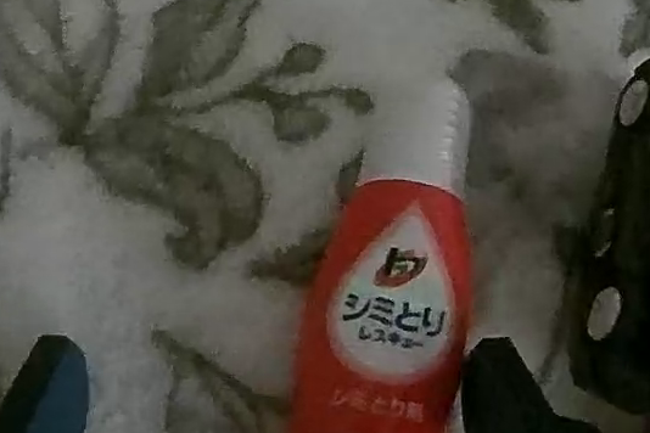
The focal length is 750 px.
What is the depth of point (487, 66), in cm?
15.4
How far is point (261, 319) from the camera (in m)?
0.131
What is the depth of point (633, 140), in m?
0.133
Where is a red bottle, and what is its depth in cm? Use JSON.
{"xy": [376, 342], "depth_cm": 11.6}
